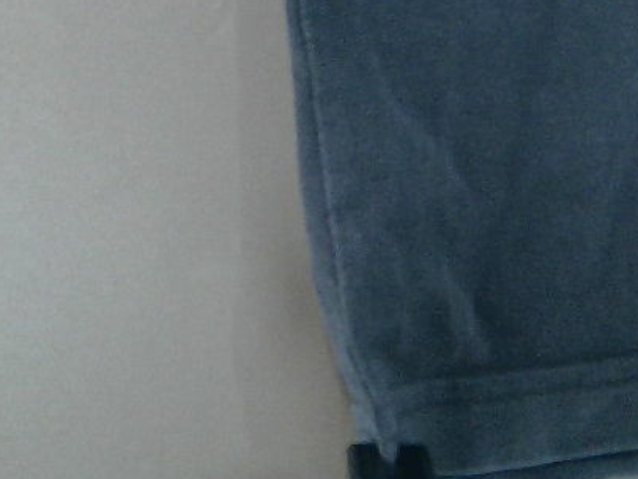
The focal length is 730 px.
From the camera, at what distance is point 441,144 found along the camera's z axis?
200mm

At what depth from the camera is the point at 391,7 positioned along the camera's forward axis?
0.20 meters

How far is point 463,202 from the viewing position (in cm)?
20.0

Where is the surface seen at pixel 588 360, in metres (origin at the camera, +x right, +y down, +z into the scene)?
(0.074, 0.033, 0.200)

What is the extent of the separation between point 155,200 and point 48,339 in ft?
0.15

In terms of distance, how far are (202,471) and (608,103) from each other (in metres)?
0.15

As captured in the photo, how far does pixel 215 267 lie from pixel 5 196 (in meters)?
0.06

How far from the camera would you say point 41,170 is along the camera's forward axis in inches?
7.89

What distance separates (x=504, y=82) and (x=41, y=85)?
128 millimetres

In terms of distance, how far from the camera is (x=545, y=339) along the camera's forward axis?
0.20 metres

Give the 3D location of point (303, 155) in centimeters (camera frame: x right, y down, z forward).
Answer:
(-0.4, -2.3, 20.0)

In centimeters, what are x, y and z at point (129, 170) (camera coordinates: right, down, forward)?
(-5.2, -1.9, 20.3)

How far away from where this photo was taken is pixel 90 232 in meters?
0.20

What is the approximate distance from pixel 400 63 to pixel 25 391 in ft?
0.44

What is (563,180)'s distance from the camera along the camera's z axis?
0.665ft

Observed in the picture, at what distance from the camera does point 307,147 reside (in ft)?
0.65

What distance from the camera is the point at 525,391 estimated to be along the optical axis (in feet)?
0.64

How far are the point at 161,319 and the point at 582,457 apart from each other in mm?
121
